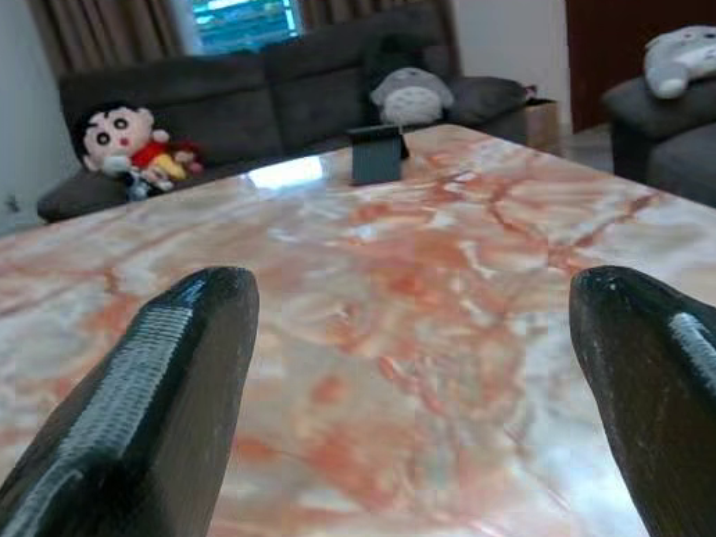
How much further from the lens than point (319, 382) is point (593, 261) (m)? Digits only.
0.064

